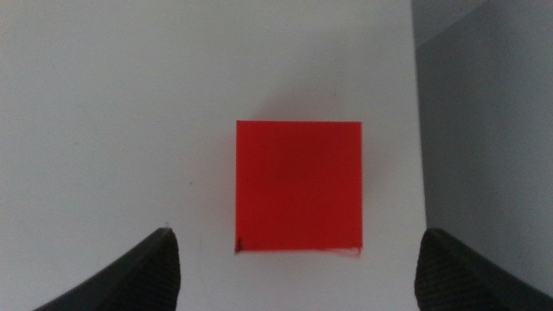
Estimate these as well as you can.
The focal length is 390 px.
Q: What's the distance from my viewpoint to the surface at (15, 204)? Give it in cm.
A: 19.2 centimetres.
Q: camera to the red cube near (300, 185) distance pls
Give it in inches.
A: 6.1 inches.
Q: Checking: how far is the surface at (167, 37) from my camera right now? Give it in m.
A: 0.198 metres.
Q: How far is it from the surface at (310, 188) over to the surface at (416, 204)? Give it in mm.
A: 82 millimetres.
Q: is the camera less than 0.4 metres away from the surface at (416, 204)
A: Yes.
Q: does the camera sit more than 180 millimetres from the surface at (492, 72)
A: Yes.
